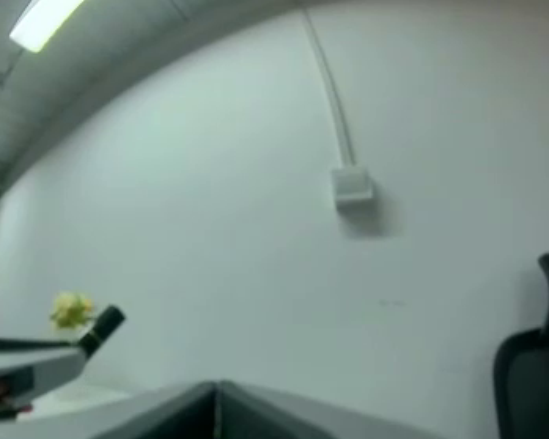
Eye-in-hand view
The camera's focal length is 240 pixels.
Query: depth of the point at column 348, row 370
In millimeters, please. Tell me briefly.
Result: 463 millimeters.
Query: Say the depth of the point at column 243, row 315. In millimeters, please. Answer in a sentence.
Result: I'd say 568 millimeters.
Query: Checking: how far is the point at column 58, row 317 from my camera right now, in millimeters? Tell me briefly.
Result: About 436 millimeters from the camera.
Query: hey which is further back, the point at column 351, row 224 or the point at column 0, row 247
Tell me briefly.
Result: The point at column 0, row 247, by depth.
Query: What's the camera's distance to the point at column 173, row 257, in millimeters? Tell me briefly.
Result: About 687 millimeters from the camera.
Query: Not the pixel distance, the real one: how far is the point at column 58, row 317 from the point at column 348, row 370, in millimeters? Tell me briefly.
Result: Around 764 millimeters, point to point.
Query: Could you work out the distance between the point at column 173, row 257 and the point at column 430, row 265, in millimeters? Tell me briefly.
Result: Around 689 millimeters, point to point.
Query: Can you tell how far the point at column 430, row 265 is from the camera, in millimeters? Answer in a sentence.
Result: It's about 496 millimeters away.
